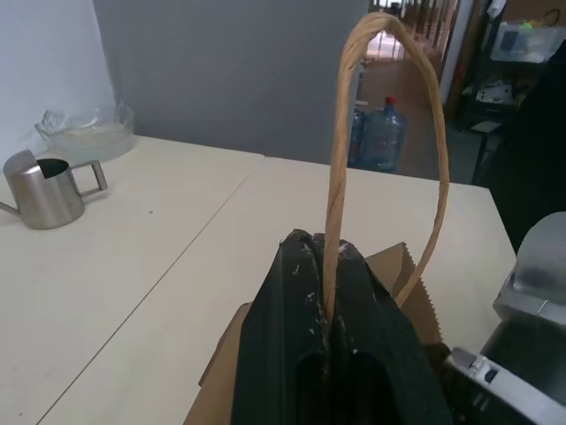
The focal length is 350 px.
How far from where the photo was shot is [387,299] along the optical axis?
67 mm

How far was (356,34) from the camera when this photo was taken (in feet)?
0.22

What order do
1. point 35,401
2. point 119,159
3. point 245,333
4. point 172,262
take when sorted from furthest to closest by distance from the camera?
point 119,159
point 172,262
point 35,401
point 245,333

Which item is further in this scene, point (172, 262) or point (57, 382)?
point (172, 262)

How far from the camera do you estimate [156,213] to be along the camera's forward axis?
1.616 ft

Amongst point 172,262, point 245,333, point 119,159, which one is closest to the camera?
point 245,333

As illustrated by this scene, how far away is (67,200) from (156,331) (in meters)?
0.25

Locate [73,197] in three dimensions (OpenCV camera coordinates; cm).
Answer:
(-28.3, -2.3, 46.7)

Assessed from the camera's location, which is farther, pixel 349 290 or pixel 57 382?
pixel 57 382

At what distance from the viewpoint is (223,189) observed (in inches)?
21.87

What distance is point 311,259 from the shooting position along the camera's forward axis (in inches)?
2.91

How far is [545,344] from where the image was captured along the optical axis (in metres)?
0.14

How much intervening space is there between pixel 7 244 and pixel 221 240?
0.865ft

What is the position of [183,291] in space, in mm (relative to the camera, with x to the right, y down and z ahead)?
(-106, 81, 370)

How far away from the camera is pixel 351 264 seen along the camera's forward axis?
0.07 meters

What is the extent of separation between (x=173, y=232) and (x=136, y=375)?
20.3 cm

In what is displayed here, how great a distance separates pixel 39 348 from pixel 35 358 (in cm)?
1.0

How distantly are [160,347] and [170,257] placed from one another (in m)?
0.13

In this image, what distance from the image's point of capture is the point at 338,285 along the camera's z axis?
67 mm

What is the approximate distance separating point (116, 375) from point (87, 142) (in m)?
0.46

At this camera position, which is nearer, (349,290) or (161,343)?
(349,290)

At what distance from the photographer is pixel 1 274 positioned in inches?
15.08

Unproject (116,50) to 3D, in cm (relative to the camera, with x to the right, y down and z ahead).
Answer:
(-34.7, -34.3, 71.7)
